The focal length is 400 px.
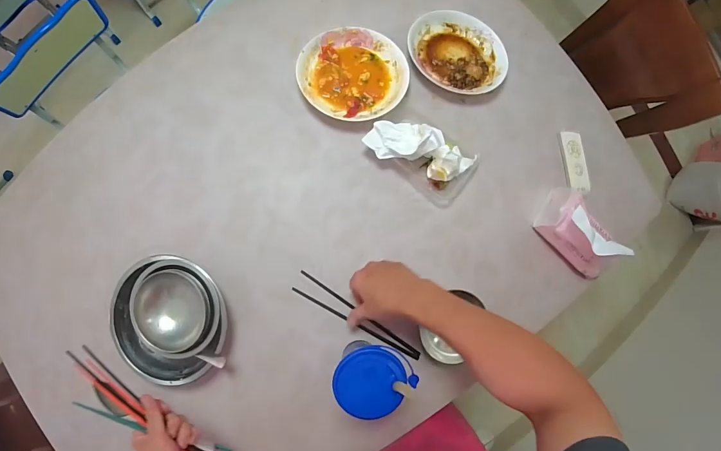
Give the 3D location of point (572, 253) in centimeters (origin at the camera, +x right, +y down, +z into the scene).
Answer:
(37.6, 3.6, 62.9)

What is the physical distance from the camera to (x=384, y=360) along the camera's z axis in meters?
0.438

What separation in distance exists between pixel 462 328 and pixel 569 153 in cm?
45.4

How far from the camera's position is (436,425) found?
1.915 ft

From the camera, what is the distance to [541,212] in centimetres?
67.3

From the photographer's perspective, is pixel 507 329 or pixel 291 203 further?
pixel 291 203

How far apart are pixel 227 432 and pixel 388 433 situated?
0.913 feet

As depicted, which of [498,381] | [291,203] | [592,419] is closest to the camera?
[592,419]

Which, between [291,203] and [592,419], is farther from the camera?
[291,203]

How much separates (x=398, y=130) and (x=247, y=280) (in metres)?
0.345

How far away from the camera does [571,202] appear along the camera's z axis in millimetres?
608

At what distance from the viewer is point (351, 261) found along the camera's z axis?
2.108 feet

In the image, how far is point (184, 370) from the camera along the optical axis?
1.833 ft

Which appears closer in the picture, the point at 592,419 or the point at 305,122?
the point at 592,419

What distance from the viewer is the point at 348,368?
1.421 ft

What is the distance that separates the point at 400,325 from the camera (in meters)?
0.627

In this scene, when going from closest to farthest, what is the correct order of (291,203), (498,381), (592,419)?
(592,419)
(498,381)
(291,203)

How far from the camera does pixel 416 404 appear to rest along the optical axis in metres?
0.611

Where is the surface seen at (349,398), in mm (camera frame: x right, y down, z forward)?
(-11, 204, 438)

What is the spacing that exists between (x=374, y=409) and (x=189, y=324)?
0.310m

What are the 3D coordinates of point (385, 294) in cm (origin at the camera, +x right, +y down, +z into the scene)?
(3.2, 8.7, 49.9)

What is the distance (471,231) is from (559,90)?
1.245 ft

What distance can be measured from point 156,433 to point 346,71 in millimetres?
635
